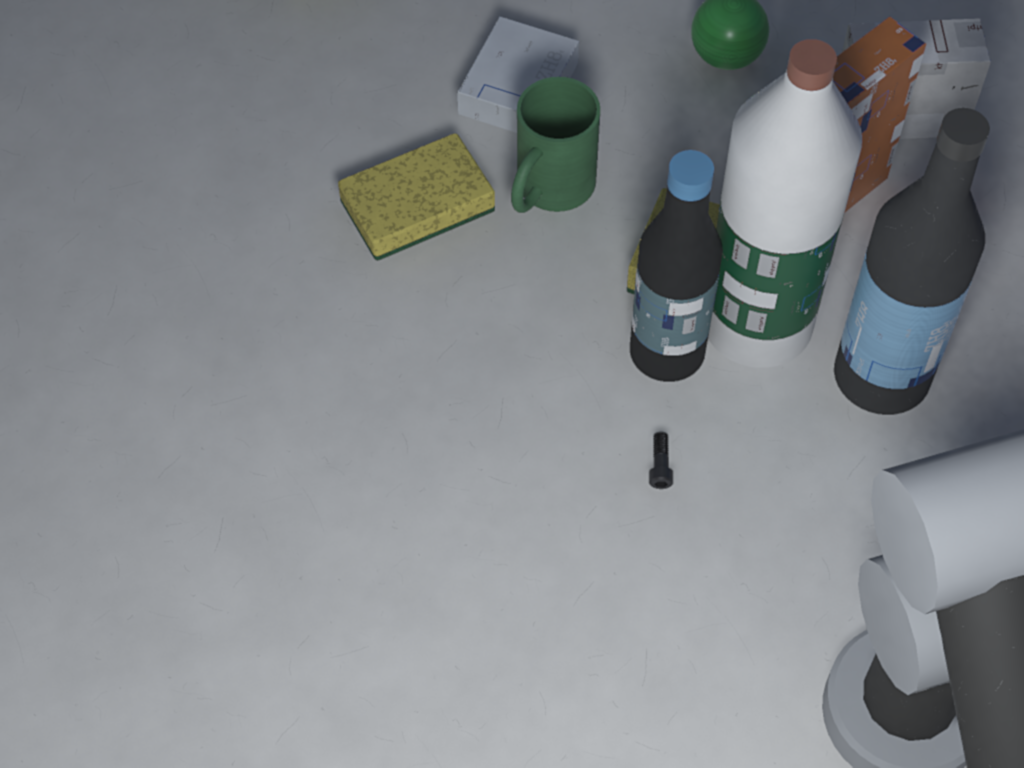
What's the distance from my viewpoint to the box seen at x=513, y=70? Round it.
1.5 metres.
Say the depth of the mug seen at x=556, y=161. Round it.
1.4 metres.
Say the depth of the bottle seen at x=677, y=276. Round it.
1.2 metres.
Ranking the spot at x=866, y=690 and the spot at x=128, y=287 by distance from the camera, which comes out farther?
The spot at x=128, y=287.
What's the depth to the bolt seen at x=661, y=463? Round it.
1.3 metres.
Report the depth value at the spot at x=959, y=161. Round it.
1.1 metres.
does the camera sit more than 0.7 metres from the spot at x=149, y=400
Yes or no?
Yes.
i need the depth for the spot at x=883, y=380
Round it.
1.3 metres.
